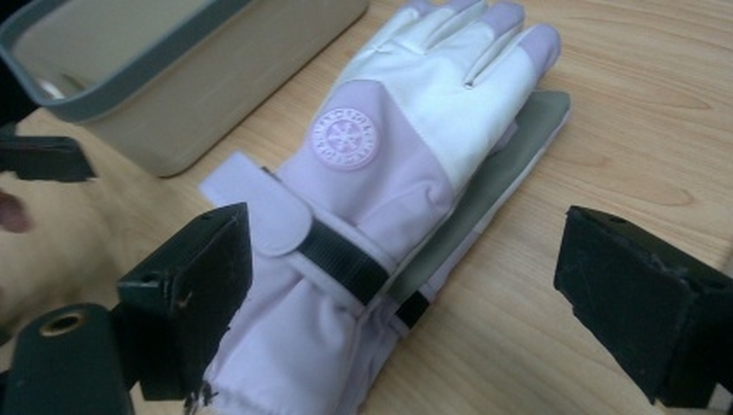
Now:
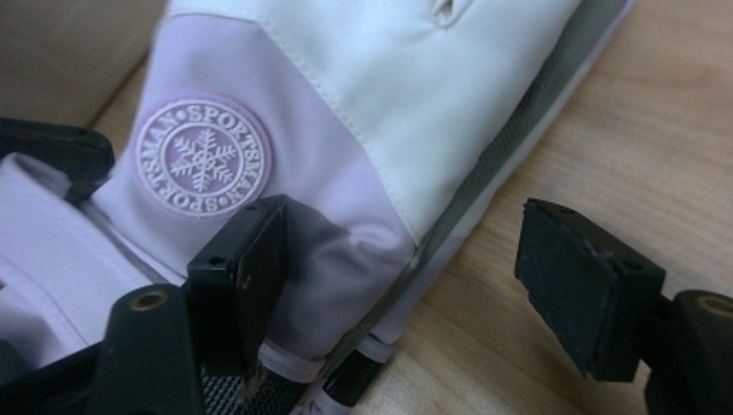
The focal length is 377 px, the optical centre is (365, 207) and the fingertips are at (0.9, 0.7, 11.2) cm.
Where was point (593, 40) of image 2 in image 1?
[546, 135]
